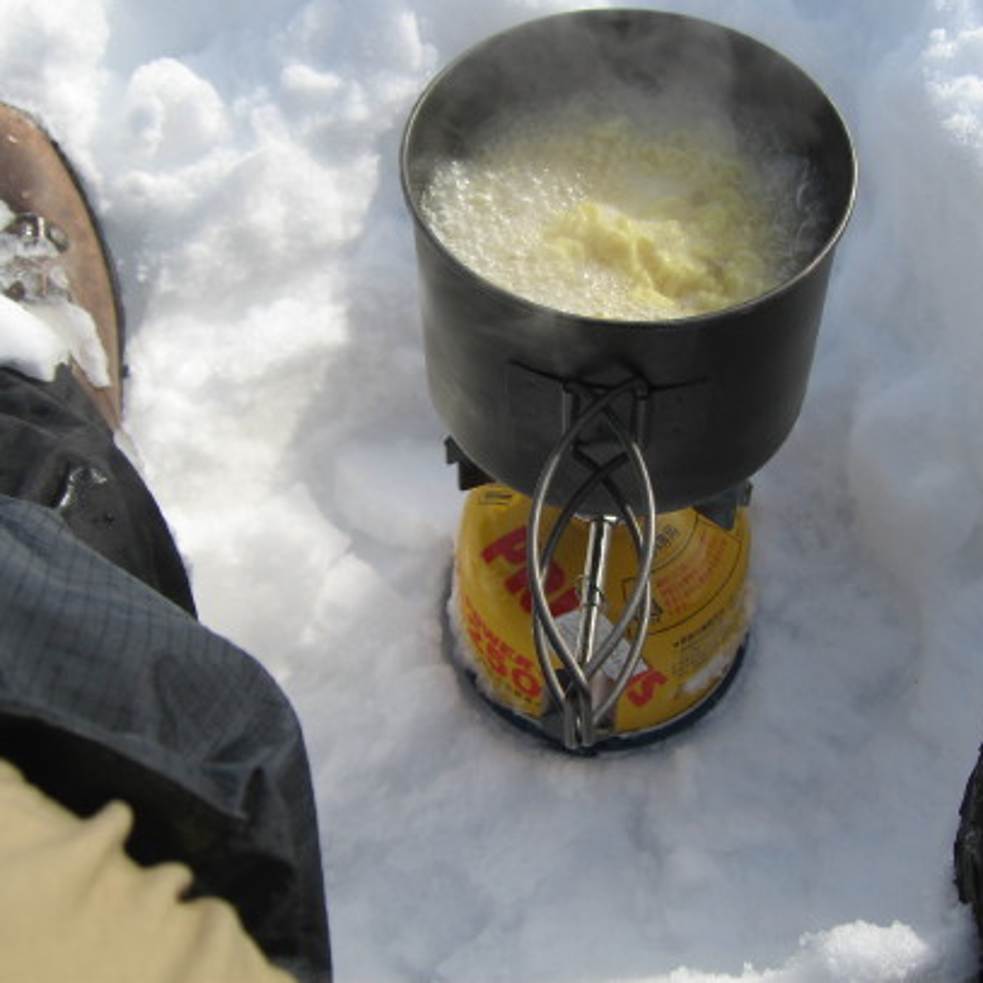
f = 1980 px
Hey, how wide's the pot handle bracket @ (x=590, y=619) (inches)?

about 1.3 in

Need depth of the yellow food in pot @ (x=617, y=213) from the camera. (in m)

about 0.590 m

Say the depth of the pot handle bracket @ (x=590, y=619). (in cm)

about 53.7 cm

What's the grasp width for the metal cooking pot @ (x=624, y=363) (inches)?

about 4.5 in

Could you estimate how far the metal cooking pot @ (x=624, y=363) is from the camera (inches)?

about 20.8 in

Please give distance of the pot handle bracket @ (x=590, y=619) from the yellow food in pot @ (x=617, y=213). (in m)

about 0.128 m

